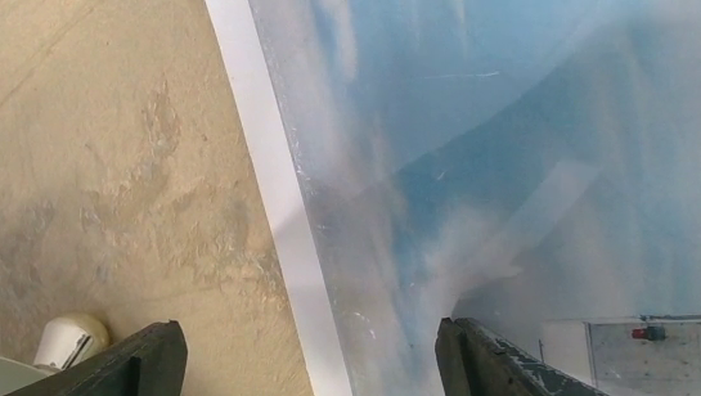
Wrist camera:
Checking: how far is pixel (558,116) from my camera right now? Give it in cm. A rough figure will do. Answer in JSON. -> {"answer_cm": 13}
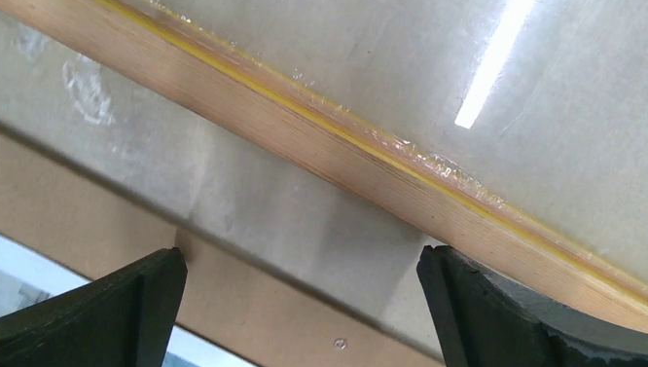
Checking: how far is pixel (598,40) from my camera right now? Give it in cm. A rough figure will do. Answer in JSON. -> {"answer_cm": 13}
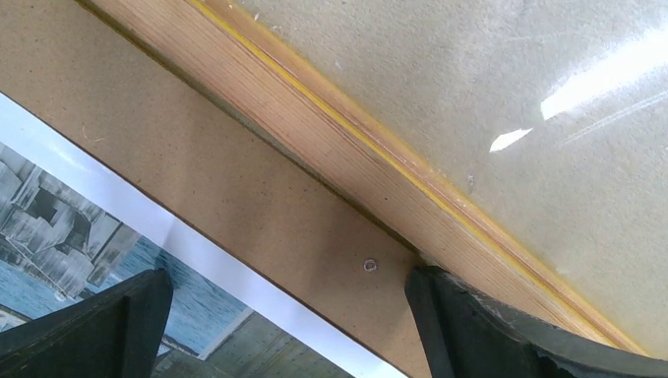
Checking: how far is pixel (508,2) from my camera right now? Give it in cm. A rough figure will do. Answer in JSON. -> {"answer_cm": 12}
